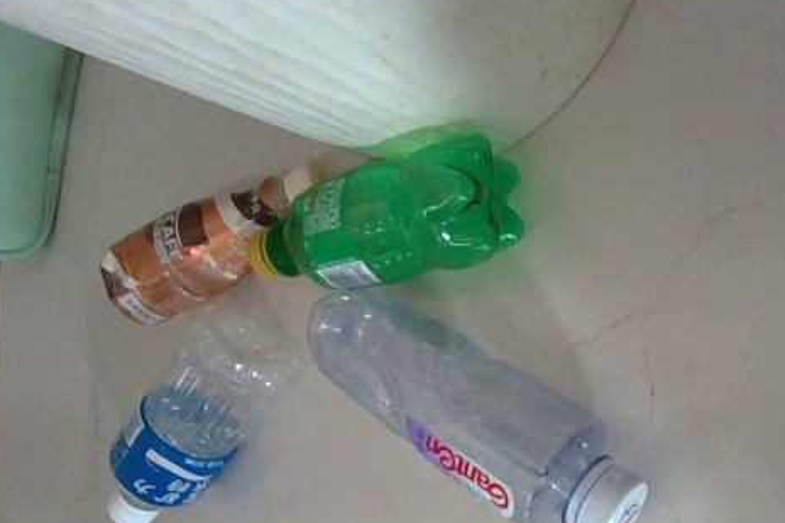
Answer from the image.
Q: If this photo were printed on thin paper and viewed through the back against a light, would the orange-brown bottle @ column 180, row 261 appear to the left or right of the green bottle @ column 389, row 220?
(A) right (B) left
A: A
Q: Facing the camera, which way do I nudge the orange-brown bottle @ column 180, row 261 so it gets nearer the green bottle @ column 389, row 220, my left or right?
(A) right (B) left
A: B
